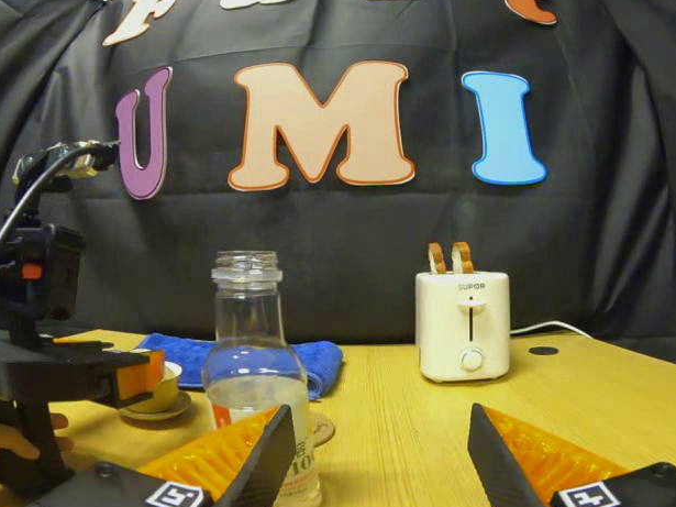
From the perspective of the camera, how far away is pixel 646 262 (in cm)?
54.2

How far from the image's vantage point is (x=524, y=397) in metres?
0.357

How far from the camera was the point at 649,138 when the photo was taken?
0.527 metres

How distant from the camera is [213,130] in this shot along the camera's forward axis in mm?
698

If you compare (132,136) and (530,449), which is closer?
(530,449)

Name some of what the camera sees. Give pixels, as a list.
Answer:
- table (671,416)

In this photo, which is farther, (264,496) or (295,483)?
(295,483)

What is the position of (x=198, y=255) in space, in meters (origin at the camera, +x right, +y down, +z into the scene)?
(-0.309, 0.004, 0.734)

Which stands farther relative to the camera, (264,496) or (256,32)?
(256,32)

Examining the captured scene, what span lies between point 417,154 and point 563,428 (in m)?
0.590

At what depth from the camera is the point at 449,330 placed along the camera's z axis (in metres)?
0.439

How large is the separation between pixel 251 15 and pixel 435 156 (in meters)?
0.655

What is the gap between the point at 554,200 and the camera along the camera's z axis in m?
0.619

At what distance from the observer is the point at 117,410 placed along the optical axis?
328 mm

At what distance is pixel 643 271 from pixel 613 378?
1.253ft

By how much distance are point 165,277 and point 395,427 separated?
64.2 centimetres

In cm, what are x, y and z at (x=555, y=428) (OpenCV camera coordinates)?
(21.1, 20.1, 26.2)

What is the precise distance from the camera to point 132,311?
2.457 feet
